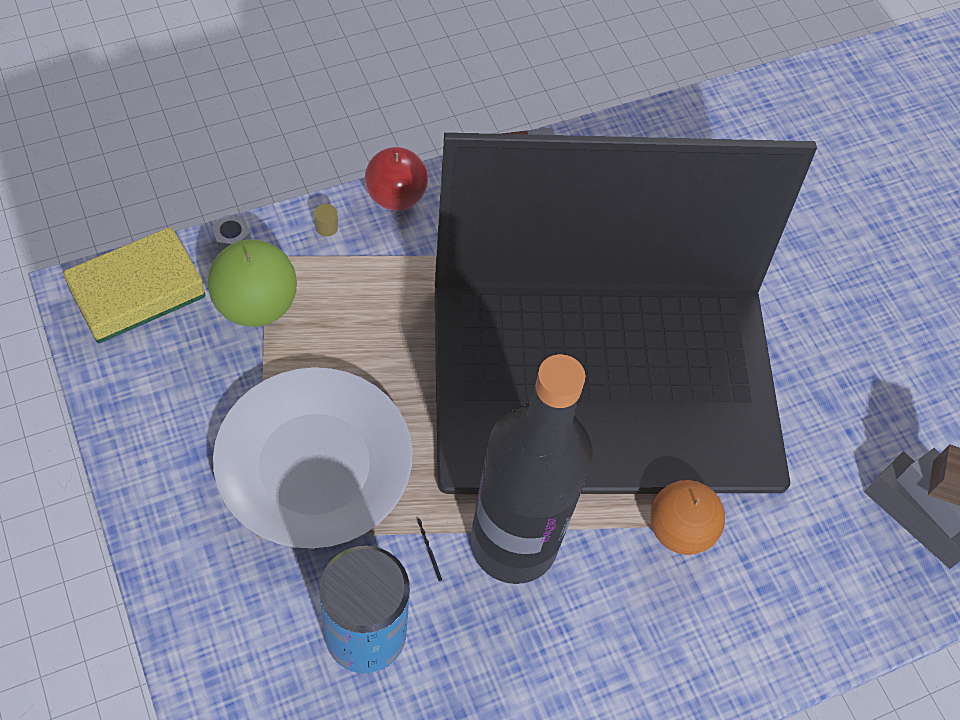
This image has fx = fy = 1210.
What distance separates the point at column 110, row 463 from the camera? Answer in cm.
That's 104.0 cm.
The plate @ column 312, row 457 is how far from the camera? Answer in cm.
I'd estimate 105.0 cm.
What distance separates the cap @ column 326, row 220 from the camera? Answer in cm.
115.1 cm.
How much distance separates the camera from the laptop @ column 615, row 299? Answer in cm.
That's 114.2 cm.
